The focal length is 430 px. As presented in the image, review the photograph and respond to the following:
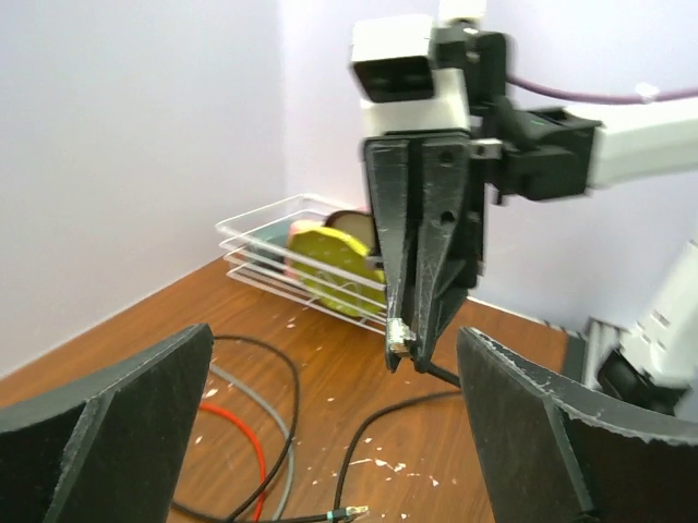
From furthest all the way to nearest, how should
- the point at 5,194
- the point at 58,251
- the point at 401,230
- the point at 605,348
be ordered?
the point at 605,348
the point at 58,251
the point at 5,194
the point at 401,230

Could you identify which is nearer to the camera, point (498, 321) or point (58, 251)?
point (58, 251)

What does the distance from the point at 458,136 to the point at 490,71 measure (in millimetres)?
94

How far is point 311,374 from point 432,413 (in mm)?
188

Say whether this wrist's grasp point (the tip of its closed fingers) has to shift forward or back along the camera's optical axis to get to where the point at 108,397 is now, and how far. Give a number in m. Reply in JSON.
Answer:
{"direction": "back", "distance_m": 0.063}

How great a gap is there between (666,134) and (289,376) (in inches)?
21.19

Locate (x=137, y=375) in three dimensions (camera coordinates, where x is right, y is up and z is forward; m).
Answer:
(-0.050, -0.025, 0.097)

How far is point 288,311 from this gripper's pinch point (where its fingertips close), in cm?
64.6

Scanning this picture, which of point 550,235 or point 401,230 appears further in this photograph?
point 550,235

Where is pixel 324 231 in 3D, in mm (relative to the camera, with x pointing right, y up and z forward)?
(-49, 51, 658)

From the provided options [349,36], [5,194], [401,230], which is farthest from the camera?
[349,36]

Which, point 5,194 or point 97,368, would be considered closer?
point 5,194

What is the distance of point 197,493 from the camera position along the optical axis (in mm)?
478

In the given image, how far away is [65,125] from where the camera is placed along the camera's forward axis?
0.586 m

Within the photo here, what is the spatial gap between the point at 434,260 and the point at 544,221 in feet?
2.132

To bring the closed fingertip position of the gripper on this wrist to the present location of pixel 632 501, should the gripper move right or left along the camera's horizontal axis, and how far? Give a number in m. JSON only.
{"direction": "right", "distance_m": 0.046}

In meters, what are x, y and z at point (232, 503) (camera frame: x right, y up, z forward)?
(-0.138, -0.267, 0.471)

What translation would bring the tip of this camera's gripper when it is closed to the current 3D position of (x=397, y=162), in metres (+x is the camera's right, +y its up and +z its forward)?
(0.031, 0.081, 0.086)

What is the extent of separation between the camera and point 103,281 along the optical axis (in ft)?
2.310

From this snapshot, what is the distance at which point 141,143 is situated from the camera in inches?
27.30

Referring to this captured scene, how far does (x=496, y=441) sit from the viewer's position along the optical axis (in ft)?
0.348

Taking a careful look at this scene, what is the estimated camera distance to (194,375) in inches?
5.15

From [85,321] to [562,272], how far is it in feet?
2.807

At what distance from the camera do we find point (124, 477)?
0.299 feet

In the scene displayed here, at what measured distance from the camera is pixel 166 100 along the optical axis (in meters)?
0.712

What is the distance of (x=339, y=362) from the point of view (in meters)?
0.676

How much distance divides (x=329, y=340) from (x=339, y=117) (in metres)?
0.487
